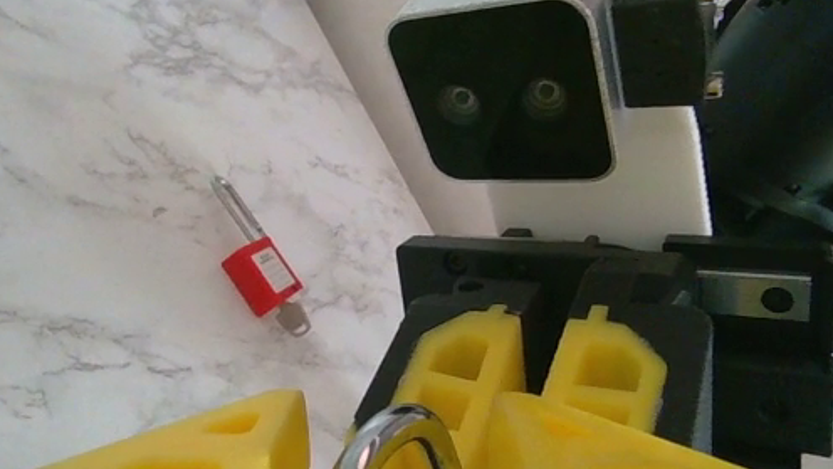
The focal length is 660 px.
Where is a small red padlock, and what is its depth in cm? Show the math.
Location: (264, 278)
Opposite edges: (228, 277), (274, 245)
Size in the image = √((274 - 228)² + (277 - 245)²) = 56 px
Physical size ≈ 3.9 cm
Distance from the camera = focal length · physical size / size in the image = 660 · 3.9 / 56 = 46.0 cm
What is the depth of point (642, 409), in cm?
10.6
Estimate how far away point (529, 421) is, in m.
0.08
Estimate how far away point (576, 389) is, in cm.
11.2
